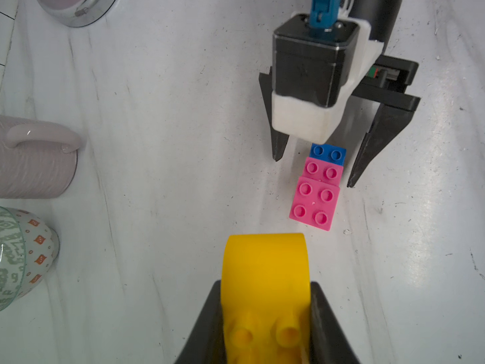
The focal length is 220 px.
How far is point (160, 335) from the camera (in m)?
0.268
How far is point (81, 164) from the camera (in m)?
0.308
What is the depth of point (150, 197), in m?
0.281
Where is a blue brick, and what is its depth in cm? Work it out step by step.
Position in the image: (328, 153)
Opposite edges: (310, 148), (344, 157)
Span in pixels = √((344 − 310)² + (157 − 148)²) = 35 px
Actual span ≈ 3.0 cm
Depth = focal length × actual span / span in pixels = 220 × 3.0 / 35 = 18.9 cm
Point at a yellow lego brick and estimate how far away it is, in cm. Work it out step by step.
Position in the image: (266, 266)
Opposite edges: (221, 298), (310, 298)
Span in pixels = 310 − 221 = 89 px
Actual span ≈ 3.2 cm
Depth = focal length × actual span / span in pixels = 220 × 3.2 / 89 = 7.9 cm
